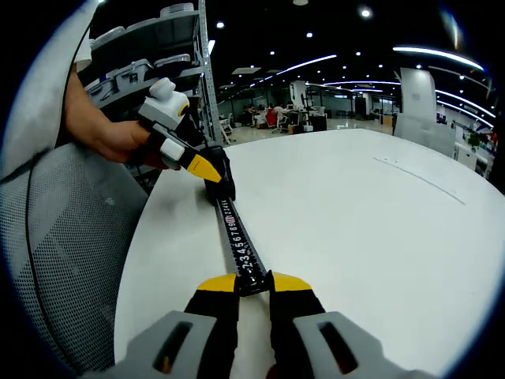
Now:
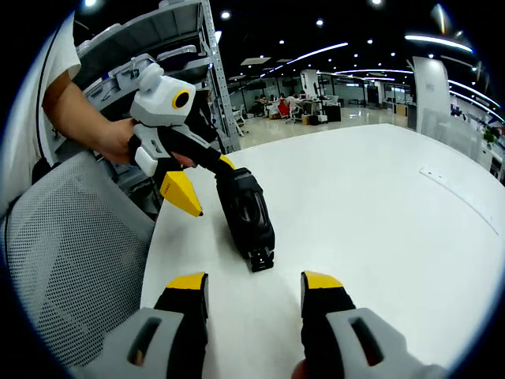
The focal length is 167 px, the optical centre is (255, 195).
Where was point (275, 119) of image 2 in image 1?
[262, 129]
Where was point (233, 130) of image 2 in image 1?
[219, 135]
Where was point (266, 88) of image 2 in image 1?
[255, 97]
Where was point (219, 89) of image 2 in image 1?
[208, 97]
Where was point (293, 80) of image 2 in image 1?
[281, 90]
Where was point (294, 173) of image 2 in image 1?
[262, 160]
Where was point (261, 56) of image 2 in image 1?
[252, 66]
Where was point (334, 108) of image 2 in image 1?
[320, 118]
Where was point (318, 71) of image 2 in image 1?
[307, 82]
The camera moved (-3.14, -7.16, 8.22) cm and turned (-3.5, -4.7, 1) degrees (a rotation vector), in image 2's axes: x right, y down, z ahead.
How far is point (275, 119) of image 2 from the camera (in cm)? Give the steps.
Same point in image 1: (262, 129)
Lens distortion: too large to triangulate
Depth by eye ≈ 492.9 cm
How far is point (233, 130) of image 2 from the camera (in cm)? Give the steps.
Same point in image 1: (219, 135)
Lens distortion: small
Without the rotation = (219, 135) rotated by (3.5, 4.7, -1) degrees = (231, 125)
Parallax in y = 125 − 130 = -5 px, too small to triangulate
Depth by eye ≈ 95.2 cm
